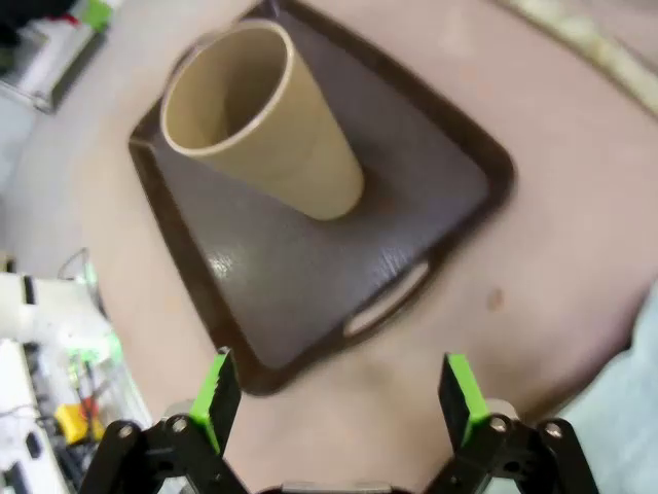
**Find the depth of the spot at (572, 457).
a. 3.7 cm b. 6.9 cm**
b. 6.9 cm

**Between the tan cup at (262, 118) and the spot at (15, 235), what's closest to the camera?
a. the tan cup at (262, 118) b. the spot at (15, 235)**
a. the tan cup at (262, 118)

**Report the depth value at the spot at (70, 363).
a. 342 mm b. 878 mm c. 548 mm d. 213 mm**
c. 548 mm

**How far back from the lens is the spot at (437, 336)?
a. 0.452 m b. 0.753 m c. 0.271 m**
c. 0.271 m

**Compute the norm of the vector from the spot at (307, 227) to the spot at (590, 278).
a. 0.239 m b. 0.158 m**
a. 0.239 m

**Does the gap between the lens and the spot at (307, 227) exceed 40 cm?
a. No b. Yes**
a. No

